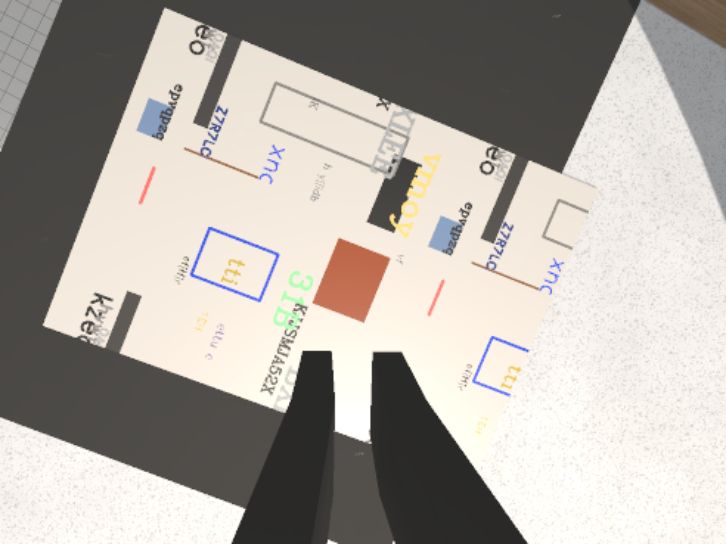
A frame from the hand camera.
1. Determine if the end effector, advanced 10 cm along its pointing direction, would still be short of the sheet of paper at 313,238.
yes
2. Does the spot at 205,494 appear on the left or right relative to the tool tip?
left
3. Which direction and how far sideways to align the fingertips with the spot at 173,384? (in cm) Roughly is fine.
left by 10
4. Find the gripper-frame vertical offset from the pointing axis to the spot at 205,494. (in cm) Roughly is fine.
down by 19
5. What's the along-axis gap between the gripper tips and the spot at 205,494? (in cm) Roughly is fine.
21
